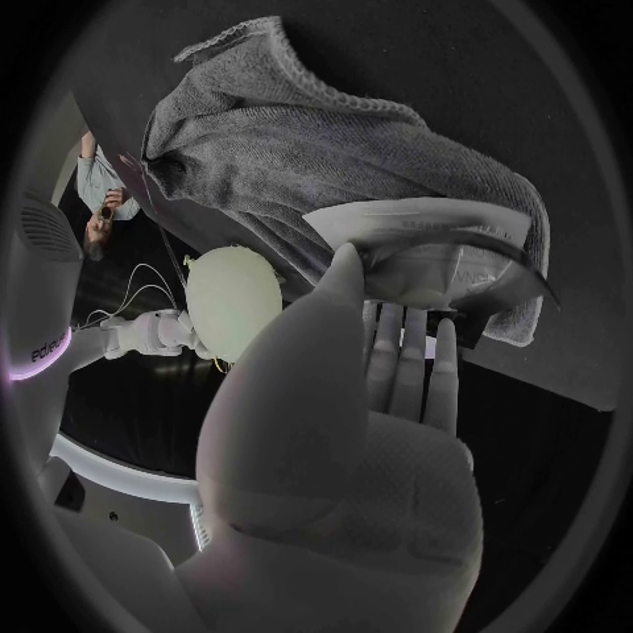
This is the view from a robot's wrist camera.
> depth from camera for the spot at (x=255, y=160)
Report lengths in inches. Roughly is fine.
3 inches.
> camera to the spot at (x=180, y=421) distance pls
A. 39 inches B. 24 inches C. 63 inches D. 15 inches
A
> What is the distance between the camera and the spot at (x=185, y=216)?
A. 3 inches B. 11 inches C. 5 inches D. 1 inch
B
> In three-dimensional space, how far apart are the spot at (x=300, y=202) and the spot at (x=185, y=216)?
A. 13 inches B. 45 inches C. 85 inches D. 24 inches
A
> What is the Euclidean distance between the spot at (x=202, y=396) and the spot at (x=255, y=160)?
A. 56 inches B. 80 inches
A
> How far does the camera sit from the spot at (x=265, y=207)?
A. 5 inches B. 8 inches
A
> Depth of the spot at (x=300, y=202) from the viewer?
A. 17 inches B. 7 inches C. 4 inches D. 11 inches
C
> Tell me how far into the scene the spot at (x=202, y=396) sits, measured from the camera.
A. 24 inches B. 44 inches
B
